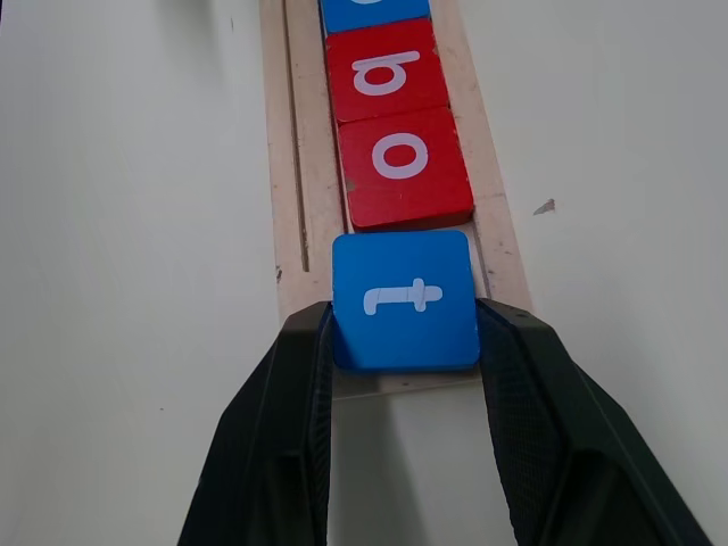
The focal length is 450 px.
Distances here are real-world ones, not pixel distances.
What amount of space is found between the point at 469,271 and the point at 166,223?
79 mm

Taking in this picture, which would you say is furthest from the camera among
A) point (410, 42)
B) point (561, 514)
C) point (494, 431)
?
point (410, 42)

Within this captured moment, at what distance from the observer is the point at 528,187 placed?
0.370ft

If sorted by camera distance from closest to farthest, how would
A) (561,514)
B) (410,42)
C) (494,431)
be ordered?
(561,514) < (494,431) < (410,42)

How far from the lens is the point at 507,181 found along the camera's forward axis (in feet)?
0.37

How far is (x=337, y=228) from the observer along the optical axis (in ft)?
0.36

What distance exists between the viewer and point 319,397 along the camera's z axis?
7.0 centimetres

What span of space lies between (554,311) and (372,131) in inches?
2.39

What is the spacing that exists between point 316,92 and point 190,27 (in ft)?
0.17

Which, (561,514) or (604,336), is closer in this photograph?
(561,514)

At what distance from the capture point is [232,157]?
0.400 ft

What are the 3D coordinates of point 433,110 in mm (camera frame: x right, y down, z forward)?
(18, -39, 108)

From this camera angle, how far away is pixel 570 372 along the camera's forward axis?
0.07m

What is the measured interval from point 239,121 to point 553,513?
115 millimetres

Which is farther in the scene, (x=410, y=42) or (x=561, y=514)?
(x=410, y=42)

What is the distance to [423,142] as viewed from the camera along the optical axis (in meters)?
0.11

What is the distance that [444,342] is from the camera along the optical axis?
3.53 inches

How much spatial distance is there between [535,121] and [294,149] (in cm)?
6.4

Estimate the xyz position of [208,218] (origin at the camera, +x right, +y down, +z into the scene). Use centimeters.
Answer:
(-3.9, -1.4, 11.8)

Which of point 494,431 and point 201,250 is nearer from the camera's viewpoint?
point 494,431

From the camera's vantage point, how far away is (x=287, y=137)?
0.12 m

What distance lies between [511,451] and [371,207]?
5.8cm

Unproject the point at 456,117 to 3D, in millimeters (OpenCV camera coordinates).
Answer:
(25, -39, 112)
